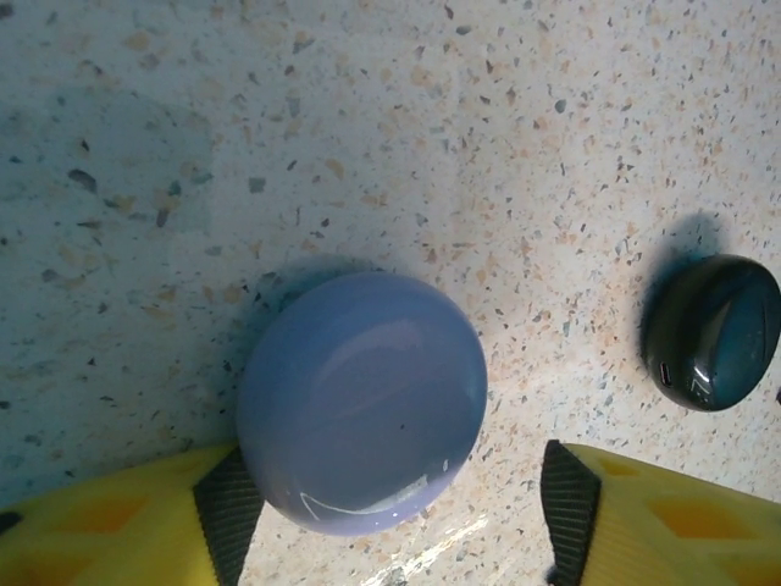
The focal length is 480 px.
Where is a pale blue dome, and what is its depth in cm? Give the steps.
Location: (360, 414)
Edges: (284, 515), (438, 291)
Span in pixels = sqrt((438 - 284)^2 + (515 - 291)^2) = 272 px
Physical span ≈ 4.7 cm
Depth = focal length * physical span / span in pixels = 480 * 4.7 / 272 = 8.3 cm
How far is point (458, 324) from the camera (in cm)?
8.8
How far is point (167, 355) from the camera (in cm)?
8.2
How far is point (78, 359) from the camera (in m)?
0.075
